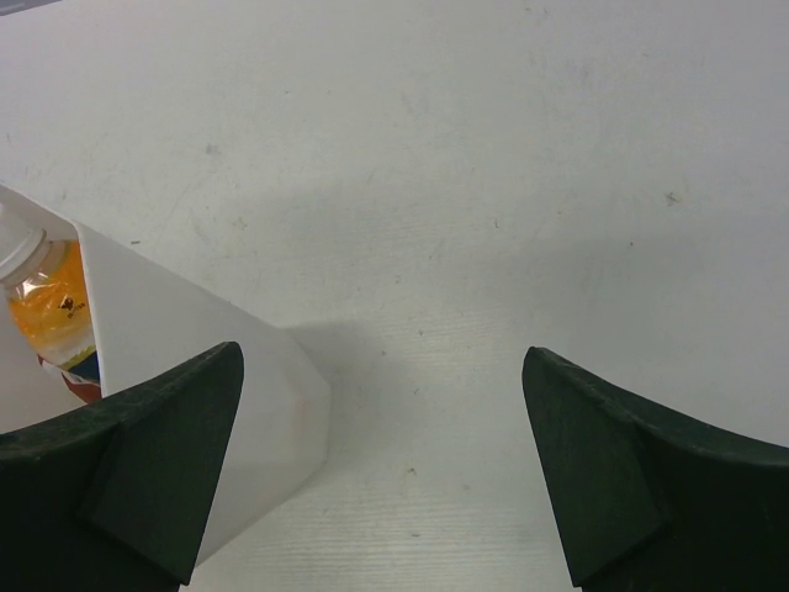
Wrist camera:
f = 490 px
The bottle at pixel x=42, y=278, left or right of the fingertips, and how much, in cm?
left 15.7
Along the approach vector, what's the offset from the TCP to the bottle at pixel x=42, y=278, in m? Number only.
0.066
